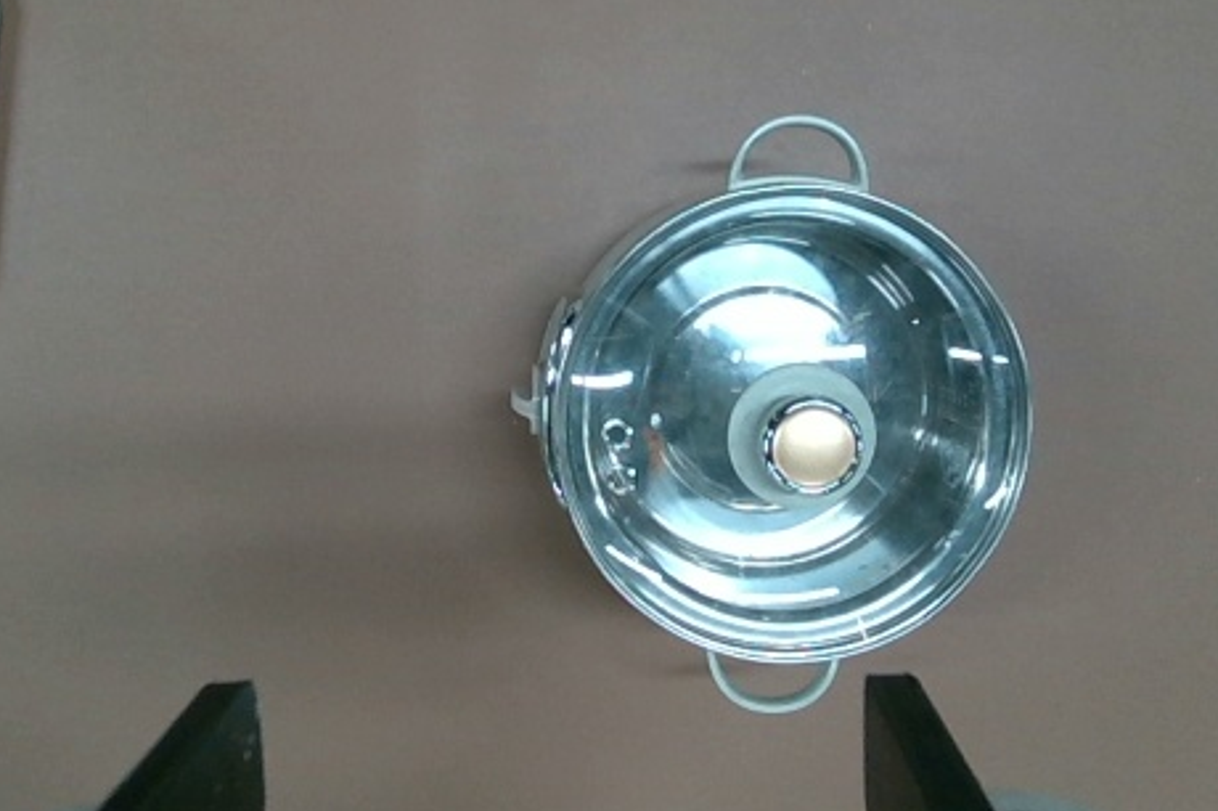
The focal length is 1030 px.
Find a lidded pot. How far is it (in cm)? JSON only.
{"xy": [790, 446], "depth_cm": 46.6}
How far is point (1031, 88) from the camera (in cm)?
63.3
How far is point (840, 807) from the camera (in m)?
0.658
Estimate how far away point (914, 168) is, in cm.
63.4
